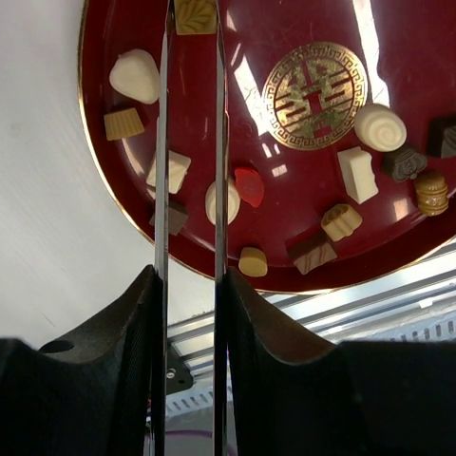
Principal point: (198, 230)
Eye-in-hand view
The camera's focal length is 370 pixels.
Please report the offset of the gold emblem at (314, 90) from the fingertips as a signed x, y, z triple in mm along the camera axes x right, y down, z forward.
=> (81, -111, 97)
